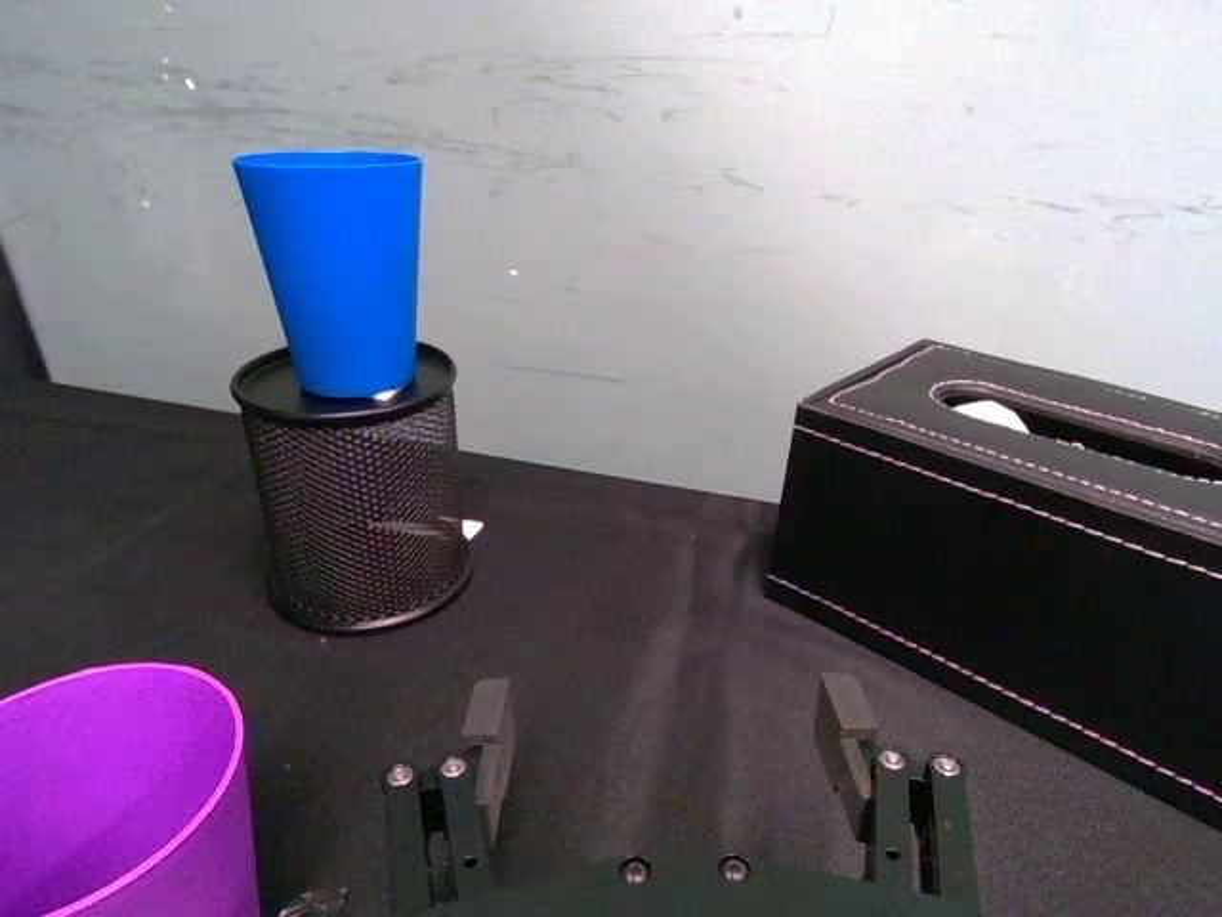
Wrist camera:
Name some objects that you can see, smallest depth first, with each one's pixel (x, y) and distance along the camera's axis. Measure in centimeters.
- purple cup: [125, 788]; 17.8 cm
- blue cup: [337, 234]; 24.6 cm
- black tissue box: [1041, 547]; 25.3 cm
- black mesh pen holder: [359, 499]; 27.9 cm

